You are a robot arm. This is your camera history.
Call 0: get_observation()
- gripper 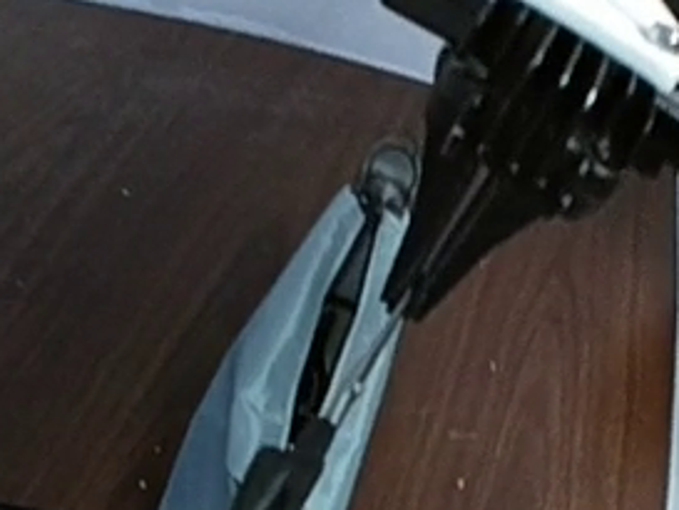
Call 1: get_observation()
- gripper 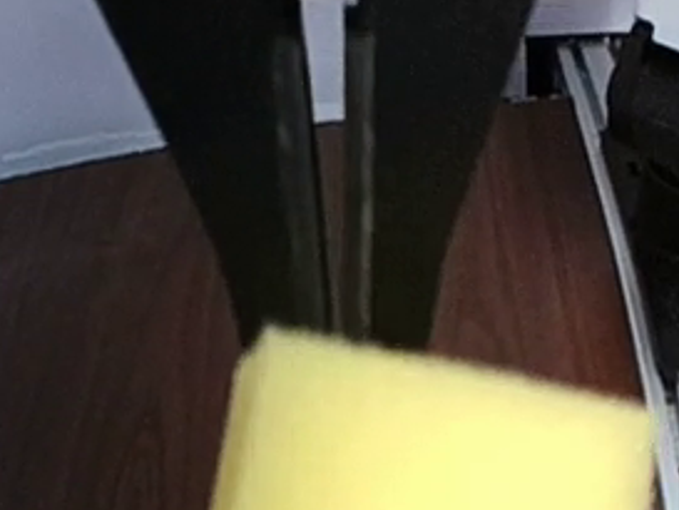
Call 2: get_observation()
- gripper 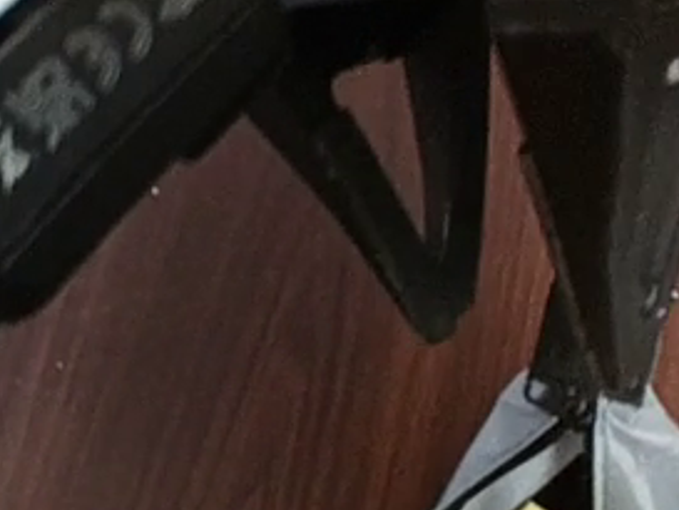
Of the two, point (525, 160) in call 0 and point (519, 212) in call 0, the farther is point (519, 212) in call 0.
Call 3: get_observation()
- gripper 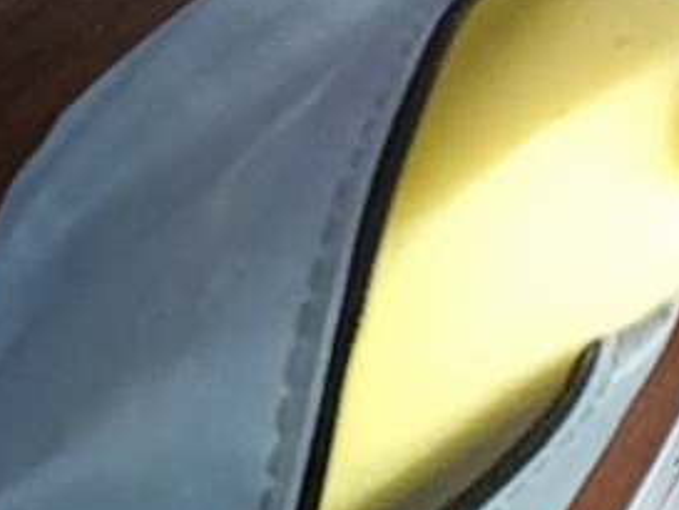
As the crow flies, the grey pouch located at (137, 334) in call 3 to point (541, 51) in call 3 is 0.05 metres.
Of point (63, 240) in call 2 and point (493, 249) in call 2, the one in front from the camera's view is point (63, 240) in call 2.
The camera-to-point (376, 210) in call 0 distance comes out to 0.43 metres.
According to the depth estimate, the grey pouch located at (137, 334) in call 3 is 0.08 metres from the camera.
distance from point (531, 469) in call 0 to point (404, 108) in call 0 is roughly 0.34 metres
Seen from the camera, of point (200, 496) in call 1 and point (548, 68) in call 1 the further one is point (548, 68) in call 1.
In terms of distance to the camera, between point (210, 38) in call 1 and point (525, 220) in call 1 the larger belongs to point (525, 220) in call 1.
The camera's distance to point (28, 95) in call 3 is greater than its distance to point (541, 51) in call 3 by 0.07 metres.
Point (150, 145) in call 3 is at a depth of 0.11 metres.
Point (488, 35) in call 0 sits 0.14 metres from the camera.
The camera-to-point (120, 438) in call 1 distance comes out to 0.46 metres.
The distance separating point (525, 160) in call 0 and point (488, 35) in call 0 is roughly 0.02 metres.
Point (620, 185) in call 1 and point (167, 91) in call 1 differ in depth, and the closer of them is point (167, 91) in call 1.
